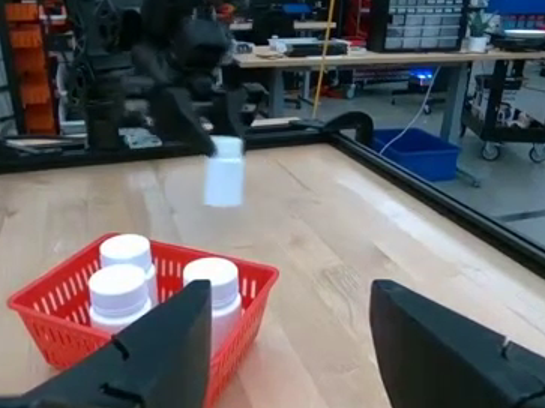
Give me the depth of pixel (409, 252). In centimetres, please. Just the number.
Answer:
48.7
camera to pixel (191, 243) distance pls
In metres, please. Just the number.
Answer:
0.490
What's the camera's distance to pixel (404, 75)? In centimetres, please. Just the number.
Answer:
454.3
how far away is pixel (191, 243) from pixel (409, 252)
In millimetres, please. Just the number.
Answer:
218
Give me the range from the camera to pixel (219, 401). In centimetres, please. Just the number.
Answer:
30.3
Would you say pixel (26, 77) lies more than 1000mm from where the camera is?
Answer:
yes
